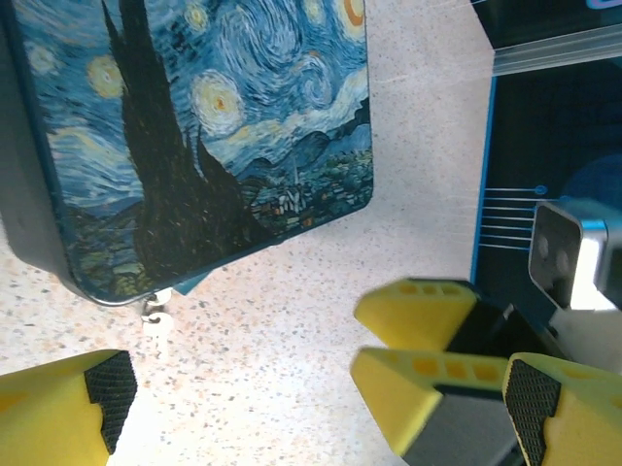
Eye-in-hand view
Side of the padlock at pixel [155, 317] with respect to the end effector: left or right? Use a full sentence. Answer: In the photo, the padlock at pixel [155, 317] is found to the left of the gripper.
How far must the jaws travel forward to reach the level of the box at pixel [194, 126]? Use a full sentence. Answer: Along where the gripper points, the separation between its tips and the box at pixel [194, 126] is 0.067 meters.
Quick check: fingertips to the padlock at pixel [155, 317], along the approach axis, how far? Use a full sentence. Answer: Along the tool axis, the padlock at pixel [155, 317] sits beyond the tool tip by 0.095 meters.
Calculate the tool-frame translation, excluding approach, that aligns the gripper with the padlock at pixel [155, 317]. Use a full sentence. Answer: Aligning the claw with the padlock at pixel [155, 317] in gripper coordinates takes 0.089 meters left and 0.064 meters down.
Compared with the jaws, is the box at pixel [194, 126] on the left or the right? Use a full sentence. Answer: The side of the gripper that the box at pixel [194, 126] is on is the left.
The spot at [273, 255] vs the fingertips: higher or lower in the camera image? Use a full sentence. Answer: In the camera image, the spot at [273, 255] appears higher than the fingertips.
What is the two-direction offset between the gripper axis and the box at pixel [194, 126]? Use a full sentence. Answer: Aligning the claw with the box at pixel [194, 126] in the gripper frame takes 0.044 meters left and 0.046 meters up.
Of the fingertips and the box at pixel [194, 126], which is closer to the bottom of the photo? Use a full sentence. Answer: The fingertips are nearer the bottom of the photo than the box at pixel [194, 126].
